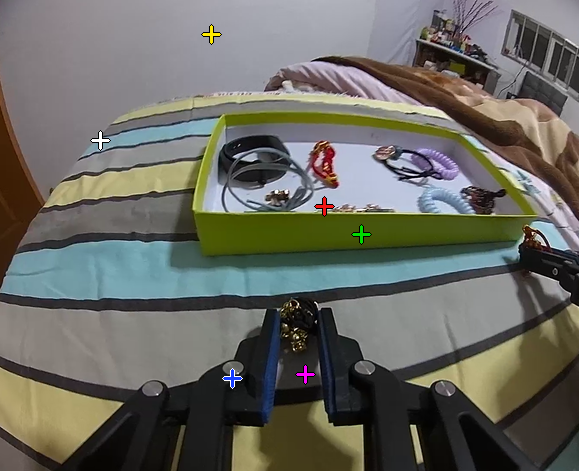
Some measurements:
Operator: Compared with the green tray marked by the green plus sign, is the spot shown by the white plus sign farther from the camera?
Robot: Yes.
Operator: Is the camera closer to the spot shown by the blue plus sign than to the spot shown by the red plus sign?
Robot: Yes.
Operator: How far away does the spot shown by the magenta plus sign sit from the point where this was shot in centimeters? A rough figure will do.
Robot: About 11 centimetres.
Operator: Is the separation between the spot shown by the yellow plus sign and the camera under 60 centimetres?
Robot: No.
